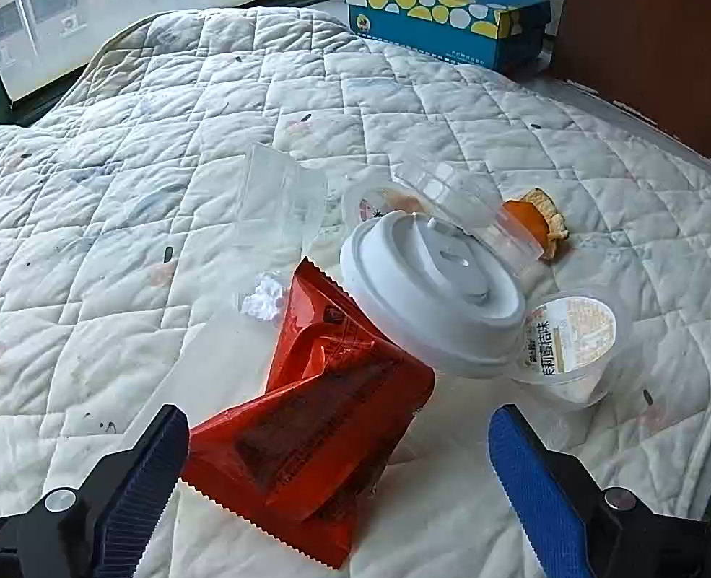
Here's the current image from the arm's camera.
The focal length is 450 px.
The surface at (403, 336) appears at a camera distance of 16.2 cm.
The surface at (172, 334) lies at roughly 23.0 cm from the camera.
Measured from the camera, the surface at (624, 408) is 19.7 cm away.
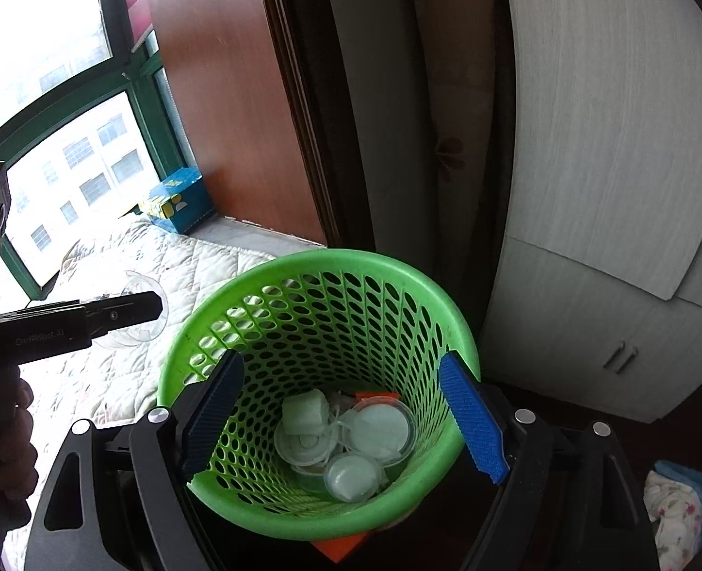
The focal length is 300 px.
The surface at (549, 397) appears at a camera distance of 68.5 cm.
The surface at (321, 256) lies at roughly 31.3 cm from the camera.
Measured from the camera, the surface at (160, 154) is 74.4 cm away.
